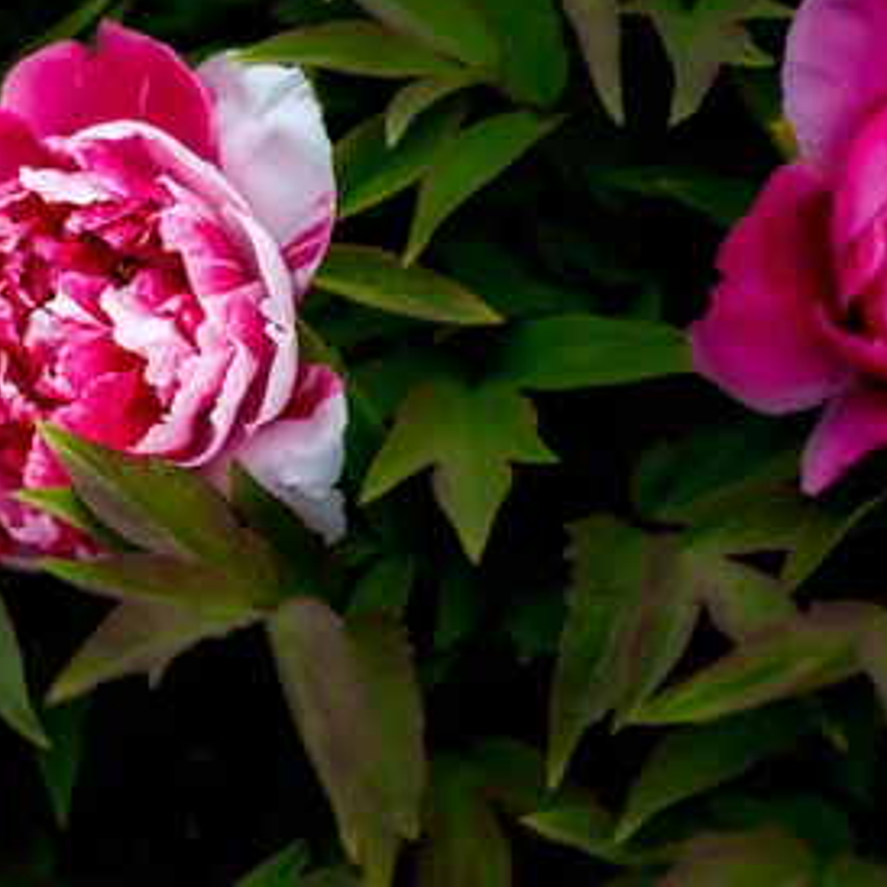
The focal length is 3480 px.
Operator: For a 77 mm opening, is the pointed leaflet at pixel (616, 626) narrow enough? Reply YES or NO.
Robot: YES
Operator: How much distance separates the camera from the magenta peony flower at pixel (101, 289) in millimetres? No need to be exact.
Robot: 971 mm
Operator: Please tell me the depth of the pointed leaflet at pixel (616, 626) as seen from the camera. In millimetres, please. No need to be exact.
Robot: 942 mm
